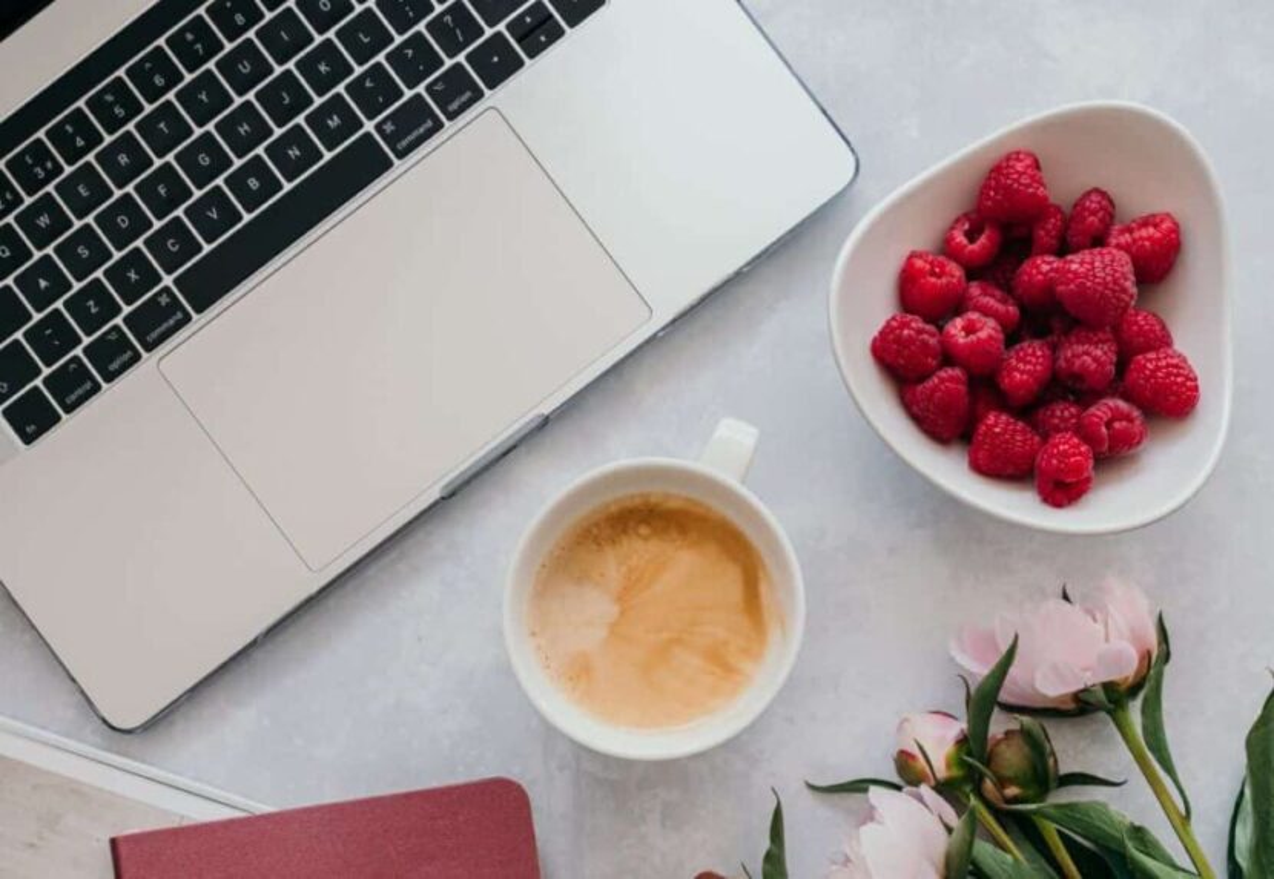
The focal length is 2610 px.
What's the spatial distance between the laptop key located at [283, 223] and the white coffee cup located at [709, 493]? A rough figure will do. Don't use digits.
eighteen centimetres

need width of the pile of raspberries
A rough figure will do. Don't use digits.
thirteen centimetres

Not the length, the width: how wide is the white coffee cup? A rough figure will do. Don't use digits.
ten centimetres

Can you tell how far the notebook cover is from the camera? A rough figure will do. Don't use digits.
ninety-three centimetres

What's the white ceramic bowl's width? A rough figure will do. Don't use digits.
fifteen centimetres

Length of the laptop key located at [283, 223] (longest side)? A rough figure will do. Don't use digits.
nine centimetres

